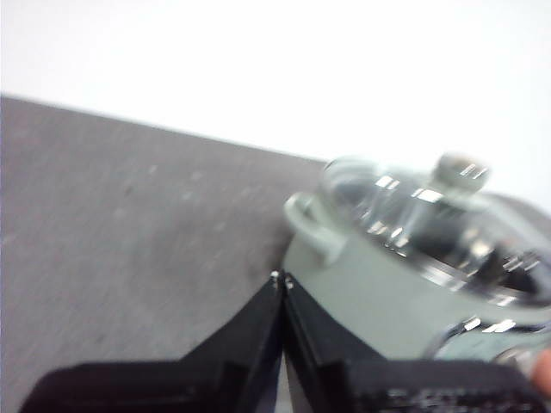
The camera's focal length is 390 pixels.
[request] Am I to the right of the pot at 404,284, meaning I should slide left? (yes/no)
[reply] No.
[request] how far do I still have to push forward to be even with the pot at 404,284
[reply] About 13.4 centimeters.
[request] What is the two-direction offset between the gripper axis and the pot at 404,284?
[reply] Right 9.0 centimeters, then down 8.2 centimeters.
